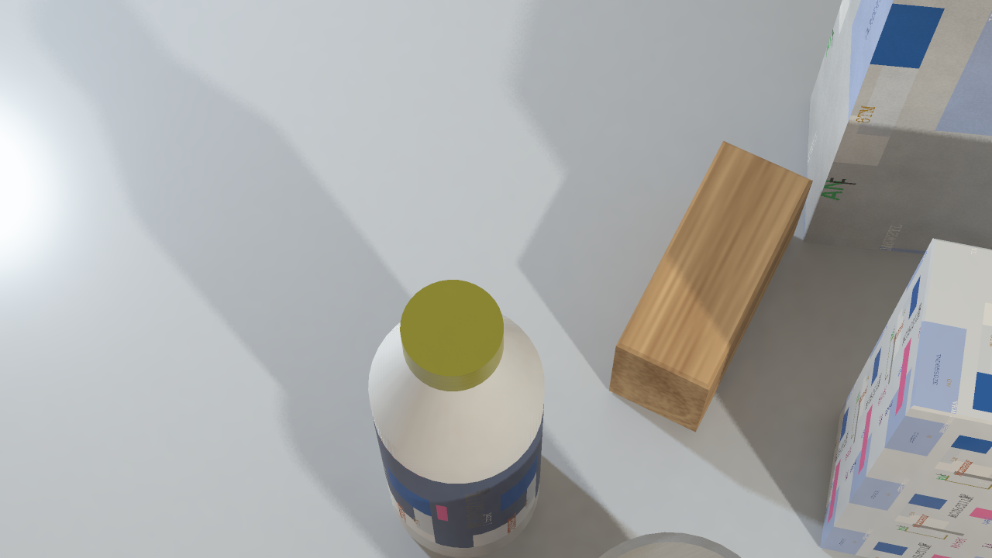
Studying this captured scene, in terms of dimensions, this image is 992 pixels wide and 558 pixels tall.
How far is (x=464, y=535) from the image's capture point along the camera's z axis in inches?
24.45

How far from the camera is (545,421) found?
67.2 centimetres

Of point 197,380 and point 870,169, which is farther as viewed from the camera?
point 197,380

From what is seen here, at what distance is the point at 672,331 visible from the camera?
63.1cm

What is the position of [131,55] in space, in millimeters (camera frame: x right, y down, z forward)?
(-150, -92, 734)

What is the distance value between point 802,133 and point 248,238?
0.226m

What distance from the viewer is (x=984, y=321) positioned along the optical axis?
51.4 cm

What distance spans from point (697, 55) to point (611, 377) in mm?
152

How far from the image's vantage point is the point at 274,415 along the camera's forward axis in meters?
0.673

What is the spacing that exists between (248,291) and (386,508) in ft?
0.340

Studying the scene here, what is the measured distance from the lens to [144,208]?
2.319 feet

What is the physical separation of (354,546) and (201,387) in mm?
86

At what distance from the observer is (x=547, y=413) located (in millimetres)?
673

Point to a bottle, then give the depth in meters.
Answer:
(459, 420), 0.533 meters

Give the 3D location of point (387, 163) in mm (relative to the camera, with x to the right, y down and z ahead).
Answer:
(-43, -46, 714)

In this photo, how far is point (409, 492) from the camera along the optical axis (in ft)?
1.940

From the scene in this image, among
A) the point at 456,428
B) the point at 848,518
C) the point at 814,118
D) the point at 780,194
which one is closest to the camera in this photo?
the point at 456,428

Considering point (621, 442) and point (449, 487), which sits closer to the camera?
point (449, 487)
